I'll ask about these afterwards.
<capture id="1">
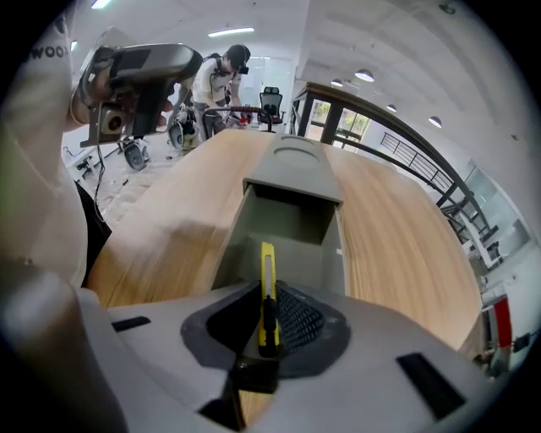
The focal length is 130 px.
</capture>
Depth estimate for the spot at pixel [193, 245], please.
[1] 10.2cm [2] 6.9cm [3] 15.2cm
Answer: 3
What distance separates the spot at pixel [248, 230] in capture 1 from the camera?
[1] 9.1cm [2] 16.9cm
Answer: 2
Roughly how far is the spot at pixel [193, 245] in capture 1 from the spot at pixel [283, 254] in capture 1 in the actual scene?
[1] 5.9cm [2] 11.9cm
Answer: 2
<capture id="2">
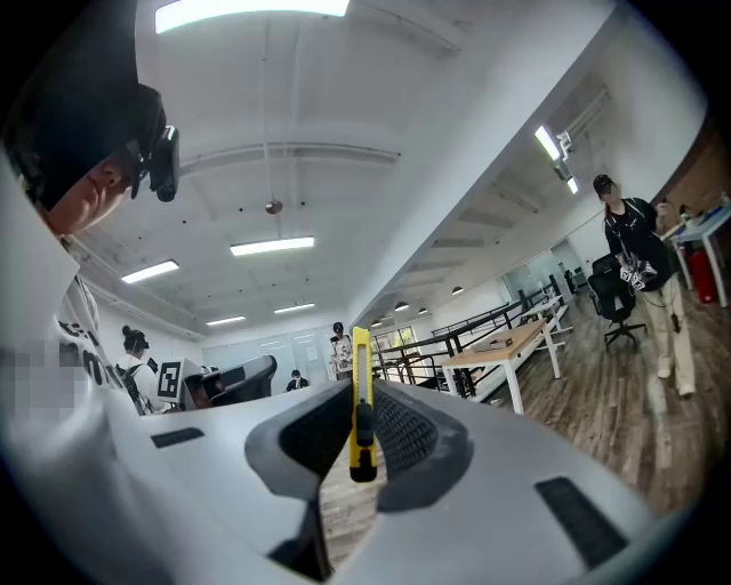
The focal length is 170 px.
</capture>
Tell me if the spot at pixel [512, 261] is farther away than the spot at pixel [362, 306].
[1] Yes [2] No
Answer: 1
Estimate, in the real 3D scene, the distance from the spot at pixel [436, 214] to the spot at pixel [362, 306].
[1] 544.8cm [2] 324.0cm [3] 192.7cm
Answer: 2
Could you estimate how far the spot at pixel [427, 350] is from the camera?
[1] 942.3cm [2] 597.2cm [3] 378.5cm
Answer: 1
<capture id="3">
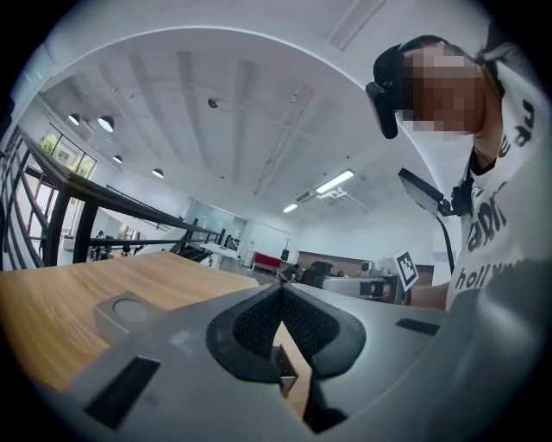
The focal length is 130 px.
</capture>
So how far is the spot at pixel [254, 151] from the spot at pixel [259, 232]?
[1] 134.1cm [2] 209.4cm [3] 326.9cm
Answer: 3
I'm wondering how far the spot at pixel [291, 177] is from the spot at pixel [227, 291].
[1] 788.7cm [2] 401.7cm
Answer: 2
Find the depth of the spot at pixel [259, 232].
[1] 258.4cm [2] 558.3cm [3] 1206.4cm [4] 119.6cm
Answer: 2
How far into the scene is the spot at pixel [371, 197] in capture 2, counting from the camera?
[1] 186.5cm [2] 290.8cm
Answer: 2
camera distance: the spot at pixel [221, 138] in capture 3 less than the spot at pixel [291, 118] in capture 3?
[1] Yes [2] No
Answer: 2
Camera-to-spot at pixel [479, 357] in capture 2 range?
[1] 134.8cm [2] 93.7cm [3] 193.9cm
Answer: 1
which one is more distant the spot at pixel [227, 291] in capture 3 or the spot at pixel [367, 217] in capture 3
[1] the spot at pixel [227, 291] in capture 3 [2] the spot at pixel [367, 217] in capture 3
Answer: 2
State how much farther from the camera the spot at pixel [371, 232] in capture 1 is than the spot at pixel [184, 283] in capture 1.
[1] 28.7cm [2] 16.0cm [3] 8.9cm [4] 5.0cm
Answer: 3
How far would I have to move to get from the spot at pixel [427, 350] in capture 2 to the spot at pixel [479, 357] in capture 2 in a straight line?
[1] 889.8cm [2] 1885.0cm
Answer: 1
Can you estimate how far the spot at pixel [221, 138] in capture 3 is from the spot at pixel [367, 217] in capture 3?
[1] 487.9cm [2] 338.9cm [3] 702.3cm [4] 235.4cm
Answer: 1
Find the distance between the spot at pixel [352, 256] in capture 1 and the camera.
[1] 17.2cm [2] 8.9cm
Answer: 1
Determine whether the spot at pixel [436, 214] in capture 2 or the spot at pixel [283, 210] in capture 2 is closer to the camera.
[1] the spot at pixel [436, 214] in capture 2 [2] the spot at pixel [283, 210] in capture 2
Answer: 1
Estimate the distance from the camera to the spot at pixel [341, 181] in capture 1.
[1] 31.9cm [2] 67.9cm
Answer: 1
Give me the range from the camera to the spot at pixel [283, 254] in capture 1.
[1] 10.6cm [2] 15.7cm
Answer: 2
